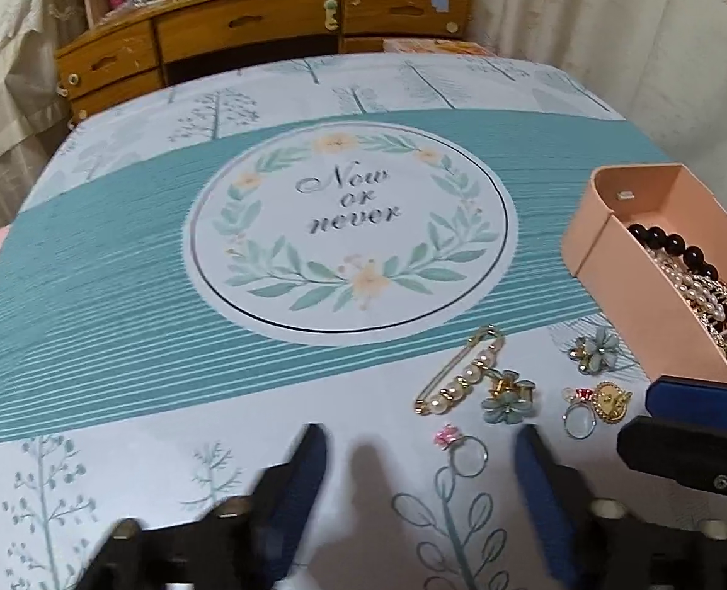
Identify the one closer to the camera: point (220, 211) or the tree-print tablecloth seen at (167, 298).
tree-print tablecloth seen at (167, 298)
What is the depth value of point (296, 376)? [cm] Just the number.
15.8
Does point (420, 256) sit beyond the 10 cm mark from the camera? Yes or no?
yes
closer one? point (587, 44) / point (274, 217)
point (274, 217)
